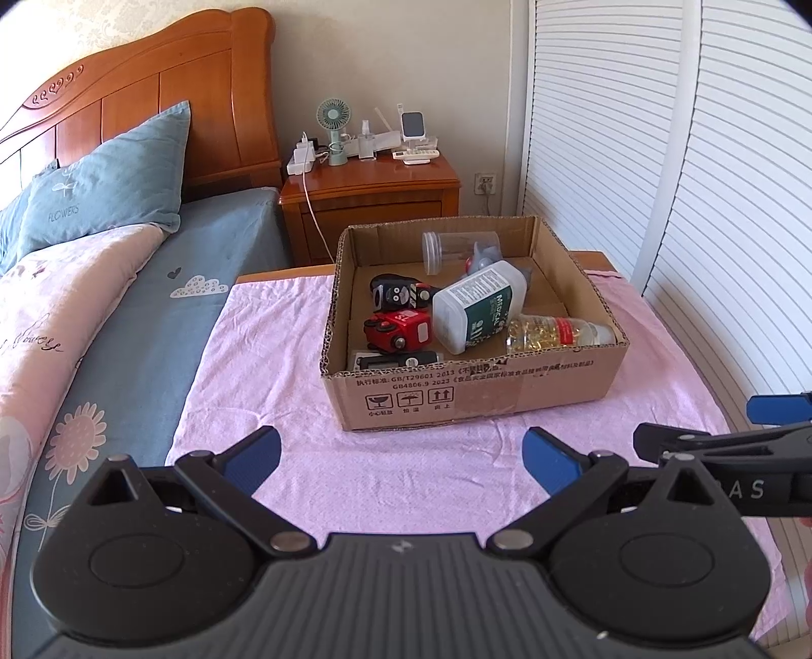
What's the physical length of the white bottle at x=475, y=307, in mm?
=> 100 millimeters
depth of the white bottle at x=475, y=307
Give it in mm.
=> 320 millimeters
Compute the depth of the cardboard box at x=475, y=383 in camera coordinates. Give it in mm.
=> 286 millimeters
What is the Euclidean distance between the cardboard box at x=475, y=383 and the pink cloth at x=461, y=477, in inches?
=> 3.0 inches
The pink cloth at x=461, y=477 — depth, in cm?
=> 28.7 centimeters
